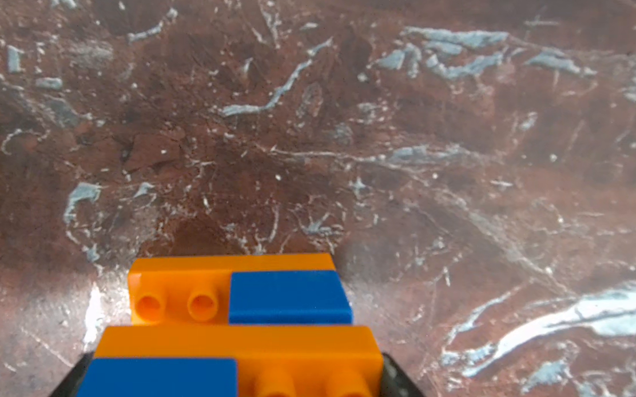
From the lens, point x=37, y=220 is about 11 cm away.
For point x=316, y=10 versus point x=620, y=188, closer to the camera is point x=316, y=10.
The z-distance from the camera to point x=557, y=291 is 15 cm.
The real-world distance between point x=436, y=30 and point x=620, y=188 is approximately 7 cm.
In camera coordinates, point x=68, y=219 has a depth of 11 cm.
